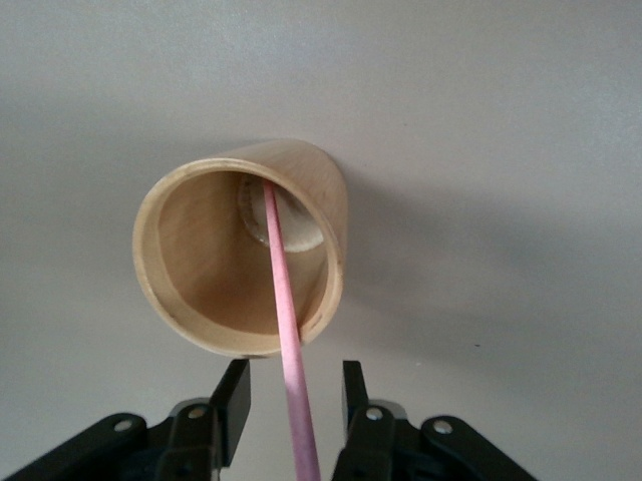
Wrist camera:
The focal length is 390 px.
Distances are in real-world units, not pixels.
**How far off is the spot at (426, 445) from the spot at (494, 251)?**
19.3 centimetres

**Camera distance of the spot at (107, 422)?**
10.8 centimetres

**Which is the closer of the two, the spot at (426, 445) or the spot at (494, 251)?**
the spot at (426, 445)

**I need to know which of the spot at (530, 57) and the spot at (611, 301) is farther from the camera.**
the spot at (611, 301)

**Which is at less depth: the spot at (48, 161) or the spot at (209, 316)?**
the spot at (209, 316)

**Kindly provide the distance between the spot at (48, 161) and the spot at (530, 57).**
32.6 centimetres

